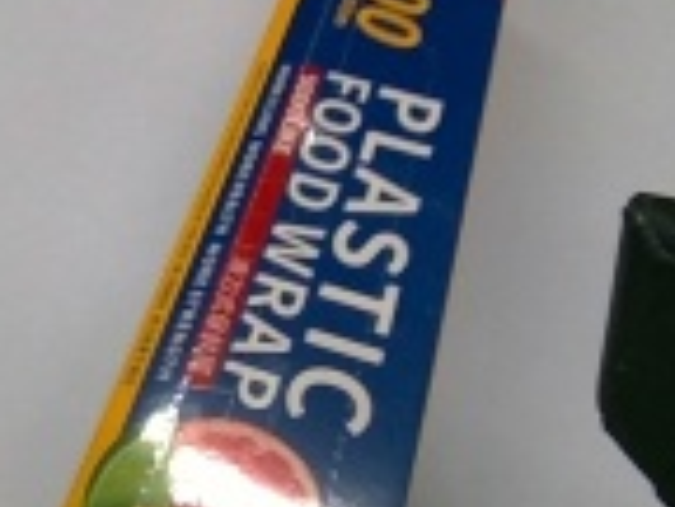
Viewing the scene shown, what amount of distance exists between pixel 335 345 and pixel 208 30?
0.546 feet

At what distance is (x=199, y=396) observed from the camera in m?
0.175

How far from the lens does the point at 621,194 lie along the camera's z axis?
0.991 ft

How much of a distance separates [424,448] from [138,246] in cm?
8.7

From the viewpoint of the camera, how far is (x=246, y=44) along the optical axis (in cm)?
32.0

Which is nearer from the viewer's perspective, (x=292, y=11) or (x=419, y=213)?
(x=419, y=213)

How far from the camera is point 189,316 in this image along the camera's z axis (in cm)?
18.5

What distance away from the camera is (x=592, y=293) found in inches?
10.99

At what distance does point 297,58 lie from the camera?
0.232 metres

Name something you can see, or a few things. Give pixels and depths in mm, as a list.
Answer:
- box (307,251): 198 mm

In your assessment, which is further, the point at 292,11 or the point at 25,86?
the point at 25,86

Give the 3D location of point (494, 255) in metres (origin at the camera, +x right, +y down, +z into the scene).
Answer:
(0.039, 0.000, 0.281)

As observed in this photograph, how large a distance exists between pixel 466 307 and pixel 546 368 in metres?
0.023

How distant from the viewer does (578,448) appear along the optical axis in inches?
9.87

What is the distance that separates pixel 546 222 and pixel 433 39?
0.072 meters

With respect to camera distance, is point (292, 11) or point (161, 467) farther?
point (292, 11)

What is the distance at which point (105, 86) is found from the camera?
300mm

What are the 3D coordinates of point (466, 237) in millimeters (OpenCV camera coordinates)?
(33, -5, 284)
